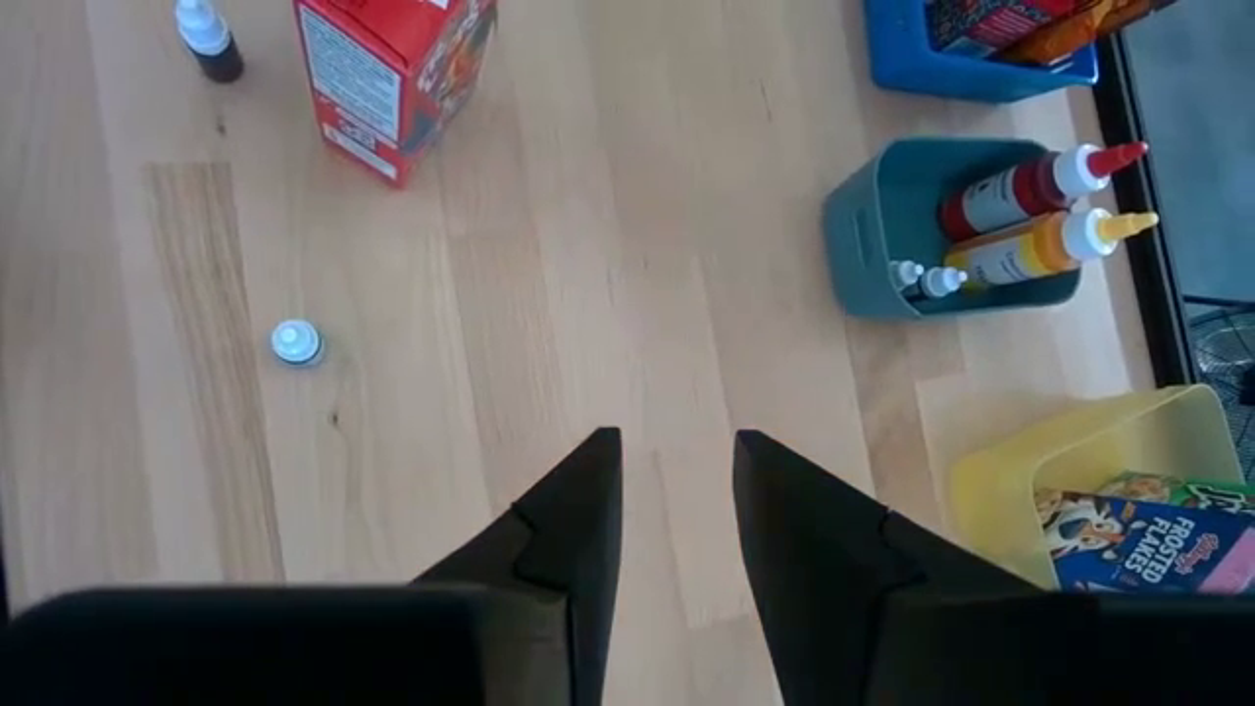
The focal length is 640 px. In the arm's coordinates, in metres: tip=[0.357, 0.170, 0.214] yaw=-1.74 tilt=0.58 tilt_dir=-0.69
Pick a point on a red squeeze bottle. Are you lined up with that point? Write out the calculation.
Red squeeze bottle: pixel (1040, 187)
Spot straight below the gripper: (507, 443)
Offset right in the picture ≈ 0.295 m
Offset up in the picture ≈ 0.148 m
Picture right, in the arm's axes = (cos(yaw), sin(yaw)) = (cos(-1.74), sin(-1.74)) = (-0.168, -0.986)
Picture up, in the arm's axes = (-sin(yaw), cos(yaw)) = (0.986, -0.168)
Move = offset right × picture right + offset up × picture up = 0.295 × (-0.168, -0.986) + 0.148 × (0.986, -0.168) = (0.096, -0.316) m
Goal = tip + move = (0.357, 0.170) + (0.096, -0.316) = (0.453, -0.146) m
Length of the move = √(0.096² + (-0.316)²) = 0.330 m
Lined up (within 0.02 m)? 0.330 ≥ 0.02, so no
